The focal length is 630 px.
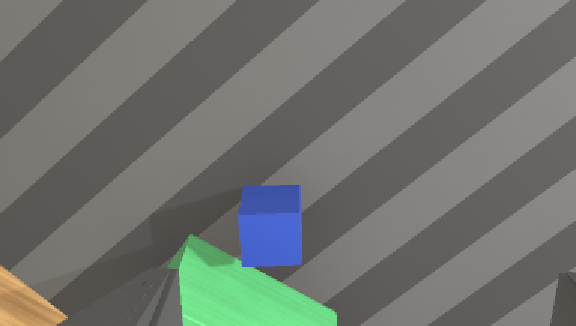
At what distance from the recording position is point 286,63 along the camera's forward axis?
26.3cm

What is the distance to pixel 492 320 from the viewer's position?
317 millimetres

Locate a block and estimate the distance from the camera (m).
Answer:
[271,226], 0.267 m

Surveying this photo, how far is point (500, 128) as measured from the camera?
27.2cm

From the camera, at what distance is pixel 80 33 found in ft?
0.854
